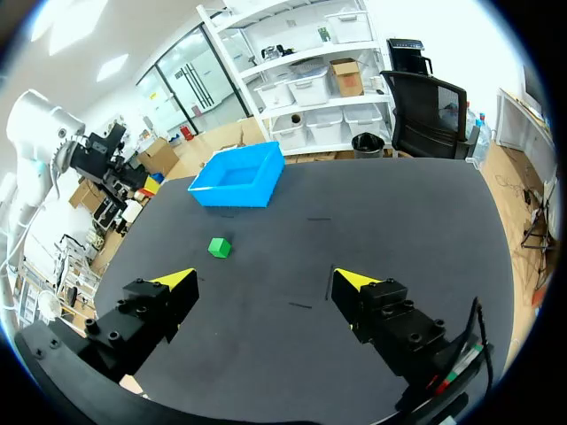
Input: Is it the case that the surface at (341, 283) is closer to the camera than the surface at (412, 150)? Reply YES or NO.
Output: YES.
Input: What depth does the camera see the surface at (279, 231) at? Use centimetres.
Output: 35.9 centimeters.
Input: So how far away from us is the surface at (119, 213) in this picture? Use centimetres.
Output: 231.0 centimeters.
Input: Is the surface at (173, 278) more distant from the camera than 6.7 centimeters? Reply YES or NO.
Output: YES.
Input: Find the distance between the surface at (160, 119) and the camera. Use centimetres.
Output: 386.5 centimeters.
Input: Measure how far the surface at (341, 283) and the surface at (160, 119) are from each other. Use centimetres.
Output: 532.2 centimeters.
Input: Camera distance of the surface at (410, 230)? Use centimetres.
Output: 25.0 centimeters.
